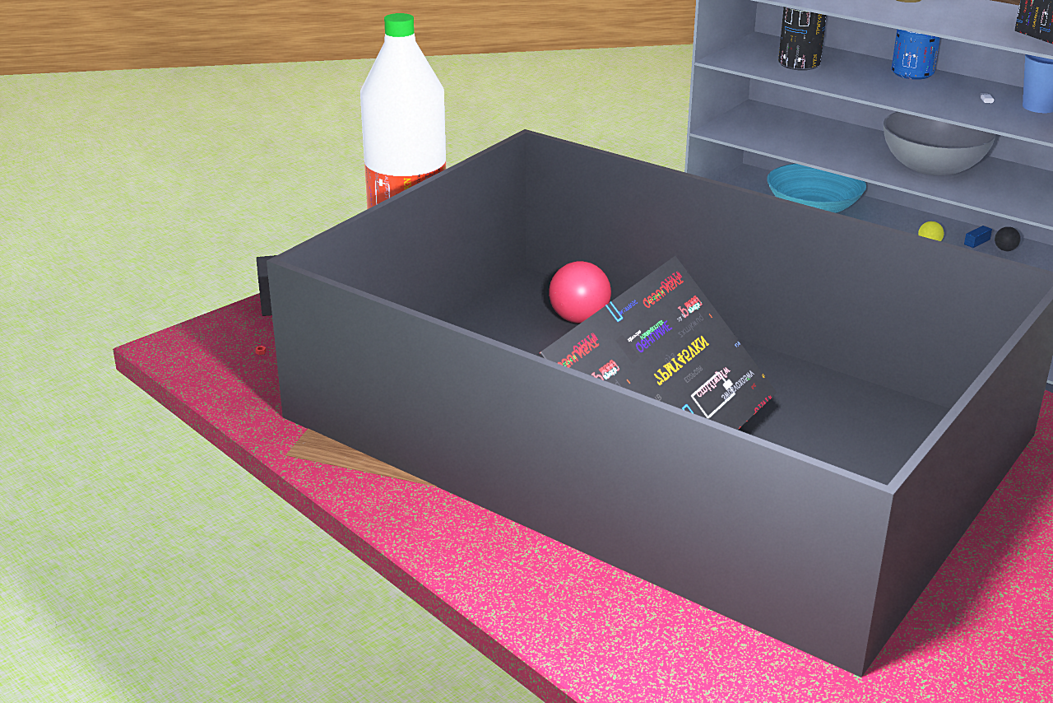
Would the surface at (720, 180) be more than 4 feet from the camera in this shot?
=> yes
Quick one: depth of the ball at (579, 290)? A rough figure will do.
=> 5 feet
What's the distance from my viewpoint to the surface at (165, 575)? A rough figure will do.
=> 7 feet
